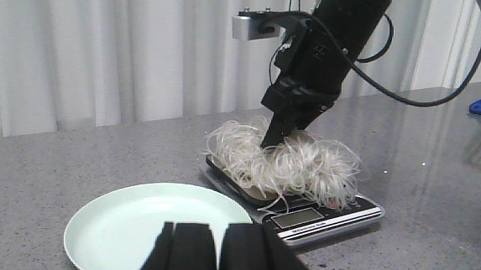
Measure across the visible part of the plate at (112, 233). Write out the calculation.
Physical span ≈ 18.0 cm
Edges: (69, 258), (234, 201)
Apparent span = √((234 - 69)² + (258 - 201)²) = 175 px
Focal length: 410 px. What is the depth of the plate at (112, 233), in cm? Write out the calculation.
Depth = focal length · physical span / apparent span = 410 · 18.0 / 175 = 42.2 cm
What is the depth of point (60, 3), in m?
0.667
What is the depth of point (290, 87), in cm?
41.1
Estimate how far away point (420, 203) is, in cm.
52.4
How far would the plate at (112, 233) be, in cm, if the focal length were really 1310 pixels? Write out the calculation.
Depth = focal length · physical span / apparent span = 1310 · 18.0 / 175 = 134.7 cm
